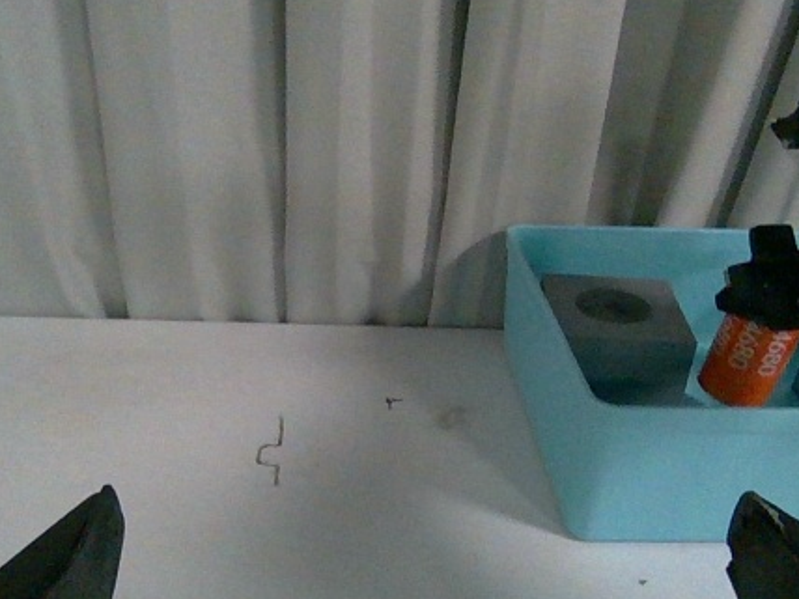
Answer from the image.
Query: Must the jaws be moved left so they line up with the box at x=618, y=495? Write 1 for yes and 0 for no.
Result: 0
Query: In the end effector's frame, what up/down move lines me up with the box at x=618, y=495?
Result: 207 millimetres down
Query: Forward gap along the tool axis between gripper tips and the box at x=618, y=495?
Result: 233 millimetres
